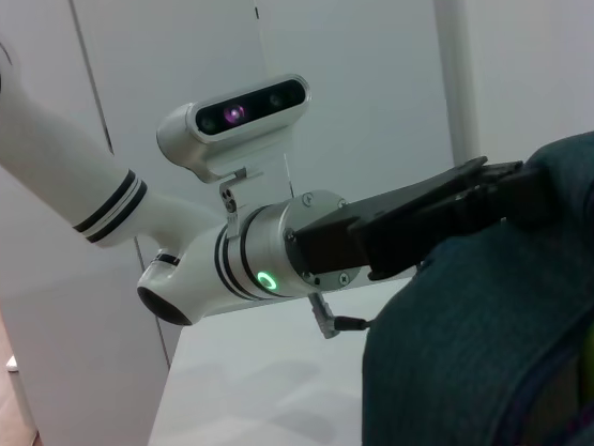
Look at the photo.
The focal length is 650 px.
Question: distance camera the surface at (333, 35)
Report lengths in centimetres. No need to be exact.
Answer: roughly 120 centimetres

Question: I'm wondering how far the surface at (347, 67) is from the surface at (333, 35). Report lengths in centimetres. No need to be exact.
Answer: roughly 6 centimetres

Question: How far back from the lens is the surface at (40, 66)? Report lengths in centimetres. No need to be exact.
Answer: roughly 120 centimetres

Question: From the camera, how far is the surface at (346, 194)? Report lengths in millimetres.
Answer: roughly 1296 millimetres

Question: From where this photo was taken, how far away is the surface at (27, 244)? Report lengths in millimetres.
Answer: roughly 1430 millimetres

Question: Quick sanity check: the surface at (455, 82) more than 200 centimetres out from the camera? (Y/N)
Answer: N

